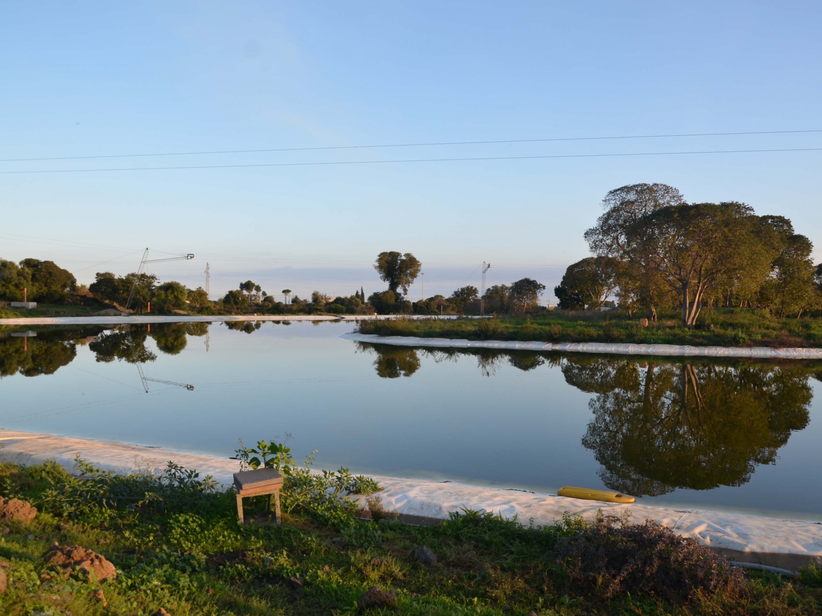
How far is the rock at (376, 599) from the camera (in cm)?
330.3
